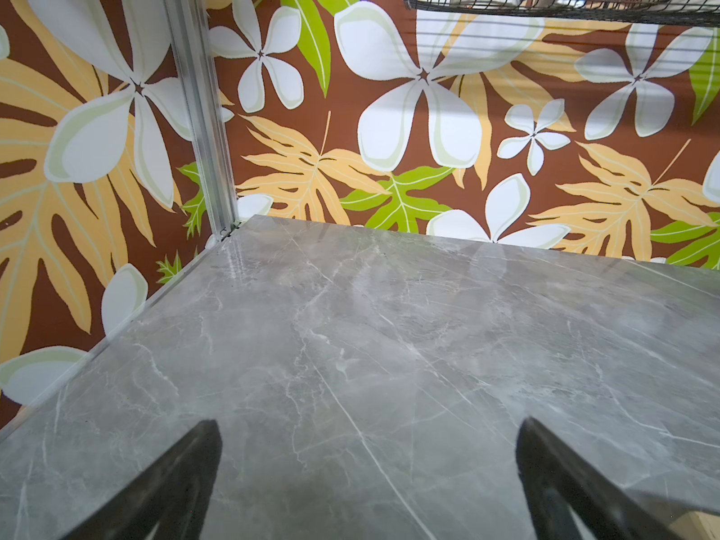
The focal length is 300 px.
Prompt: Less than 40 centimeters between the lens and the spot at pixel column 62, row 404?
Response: yes

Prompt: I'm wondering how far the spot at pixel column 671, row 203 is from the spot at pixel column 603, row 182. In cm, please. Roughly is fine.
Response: 11 centimeters

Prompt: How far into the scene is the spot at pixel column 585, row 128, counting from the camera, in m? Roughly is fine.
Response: 0.42 meters

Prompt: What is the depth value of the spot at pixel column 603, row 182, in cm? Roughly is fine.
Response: 45 centimeters

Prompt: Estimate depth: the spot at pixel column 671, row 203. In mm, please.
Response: 449 millimeters

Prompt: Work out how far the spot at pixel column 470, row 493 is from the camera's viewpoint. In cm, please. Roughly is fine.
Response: 20 centimeters

